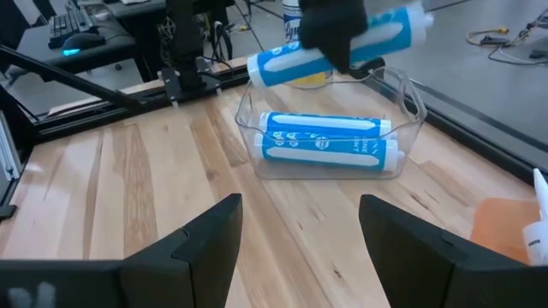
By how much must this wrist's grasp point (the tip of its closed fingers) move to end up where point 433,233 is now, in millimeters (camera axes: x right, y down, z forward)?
(31, 2, -37)

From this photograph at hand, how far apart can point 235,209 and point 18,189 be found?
0.602 metres

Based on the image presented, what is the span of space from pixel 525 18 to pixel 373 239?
456.7cm

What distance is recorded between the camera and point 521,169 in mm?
390

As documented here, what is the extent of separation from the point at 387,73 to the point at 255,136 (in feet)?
1.269

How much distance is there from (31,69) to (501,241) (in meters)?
0.777

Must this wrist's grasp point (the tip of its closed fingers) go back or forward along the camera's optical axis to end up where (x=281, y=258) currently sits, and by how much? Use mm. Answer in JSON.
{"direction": "forward", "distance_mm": 230}

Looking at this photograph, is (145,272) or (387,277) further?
(387,277)

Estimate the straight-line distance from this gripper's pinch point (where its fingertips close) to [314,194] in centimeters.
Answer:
30.8

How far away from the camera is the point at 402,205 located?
379 mm

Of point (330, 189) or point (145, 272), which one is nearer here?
point (145, 272)

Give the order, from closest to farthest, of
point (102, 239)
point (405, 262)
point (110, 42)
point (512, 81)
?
point (405, 262), point (102, 239), point (110, 42), point (512, 81)

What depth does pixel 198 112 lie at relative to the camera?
0.632 m

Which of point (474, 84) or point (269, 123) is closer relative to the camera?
point (269, 123)

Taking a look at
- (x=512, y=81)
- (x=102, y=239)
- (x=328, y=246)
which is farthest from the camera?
(x=512, y=81)

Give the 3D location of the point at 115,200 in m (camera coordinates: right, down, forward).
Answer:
(-0.258, 0.073, 0.445)

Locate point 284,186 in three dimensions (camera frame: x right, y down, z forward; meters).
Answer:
(0.015, 0.048, 0.429)

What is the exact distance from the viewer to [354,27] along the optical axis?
9.69 inches

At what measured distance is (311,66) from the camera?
0.326 metres

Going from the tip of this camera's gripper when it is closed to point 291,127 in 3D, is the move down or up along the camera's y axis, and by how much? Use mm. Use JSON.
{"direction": "up", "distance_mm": 62}

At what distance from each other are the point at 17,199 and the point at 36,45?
30.73 inches

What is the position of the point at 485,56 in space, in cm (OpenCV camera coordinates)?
(214.3, -100.4, 279.5)

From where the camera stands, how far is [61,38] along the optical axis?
0.922 meters

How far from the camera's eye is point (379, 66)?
2.175ft

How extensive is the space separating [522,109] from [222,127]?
253.1 cm

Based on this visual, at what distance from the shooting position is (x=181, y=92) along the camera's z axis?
66.1 cm

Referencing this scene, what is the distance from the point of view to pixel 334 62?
32.4 cm
